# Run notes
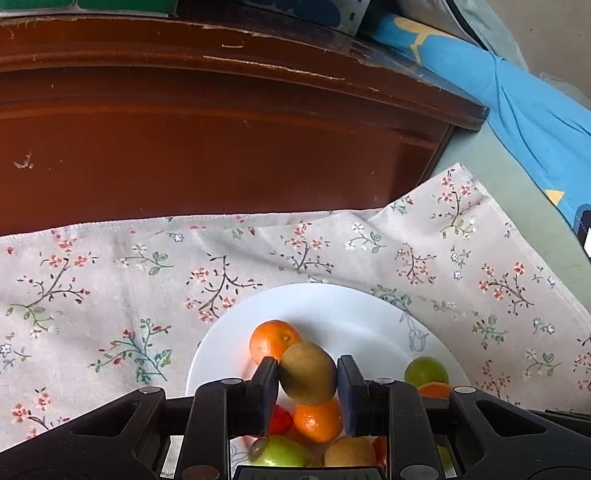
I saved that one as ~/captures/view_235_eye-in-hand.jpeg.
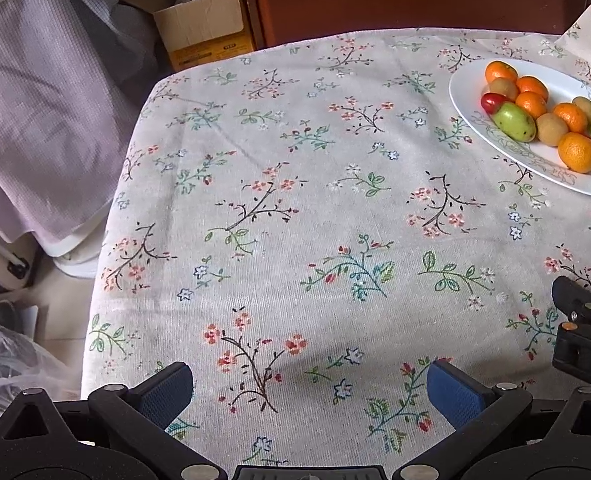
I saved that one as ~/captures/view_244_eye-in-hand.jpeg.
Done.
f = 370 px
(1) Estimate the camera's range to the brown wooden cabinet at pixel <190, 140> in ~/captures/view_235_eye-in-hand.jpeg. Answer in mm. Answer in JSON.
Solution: {"value_mm": 253}
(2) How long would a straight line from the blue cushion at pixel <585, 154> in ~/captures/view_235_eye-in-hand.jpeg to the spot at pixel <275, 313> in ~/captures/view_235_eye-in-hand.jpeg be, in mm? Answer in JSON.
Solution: {"value_mm": 297}
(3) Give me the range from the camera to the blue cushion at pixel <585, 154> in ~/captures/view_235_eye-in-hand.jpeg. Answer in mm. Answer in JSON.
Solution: {"value_mm": 250}
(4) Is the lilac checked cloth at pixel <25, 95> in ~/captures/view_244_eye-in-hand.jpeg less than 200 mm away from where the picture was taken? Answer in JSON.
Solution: {"value": false}
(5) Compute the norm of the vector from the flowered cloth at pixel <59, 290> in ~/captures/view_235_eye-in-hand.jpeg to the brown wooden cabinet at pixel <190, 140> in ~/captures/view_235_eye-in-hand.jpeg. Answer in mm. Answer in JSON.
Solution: {"value_mm": 139}
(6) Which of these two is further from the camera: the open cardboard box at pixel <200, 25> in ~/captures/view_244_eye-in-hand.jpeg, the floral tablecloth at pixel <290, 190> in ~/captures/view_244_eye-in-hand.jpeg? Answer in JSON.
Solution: {"value": "open cardboard box"}
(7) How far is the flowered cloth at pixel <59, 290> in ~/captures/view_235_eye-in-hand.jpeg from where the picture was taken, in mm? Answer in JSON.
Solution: {"value_mm": 218}
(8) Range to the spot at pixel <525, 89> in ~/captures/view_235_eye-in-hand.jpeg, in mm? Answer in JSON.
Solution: {"value_mm": 299}
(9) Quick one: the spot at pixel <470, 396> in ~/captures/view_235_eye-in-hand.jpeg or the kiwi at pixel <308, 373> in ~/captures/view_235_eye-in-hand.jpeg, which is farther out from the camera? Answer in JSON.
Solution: {"value": "kiwi at pixel <308, 373> in ~/captures/view_235_eye-in-hand.jpeg"}
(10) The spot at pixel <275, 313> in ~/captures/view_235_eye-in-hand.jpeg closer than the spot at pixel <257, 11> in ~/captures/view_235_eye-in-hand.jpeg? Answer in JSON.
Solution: {"value": true}
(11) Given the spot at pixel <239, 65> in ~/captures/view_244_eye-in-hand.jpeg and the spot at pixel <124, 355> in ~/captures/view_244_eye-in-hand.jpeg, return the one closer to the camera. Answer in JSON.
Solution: {"value": "spot at pixel <124, 355> in ~/captures/view_244_eye-in-hand.jpeg"}
